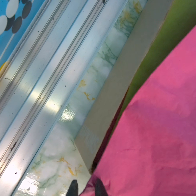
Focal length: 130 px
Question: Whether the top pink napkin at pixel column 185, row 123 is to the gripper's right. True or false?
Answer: True.

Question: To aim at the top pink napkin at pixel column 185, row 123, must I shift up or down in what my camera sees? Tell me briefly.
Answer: Needs to go up.

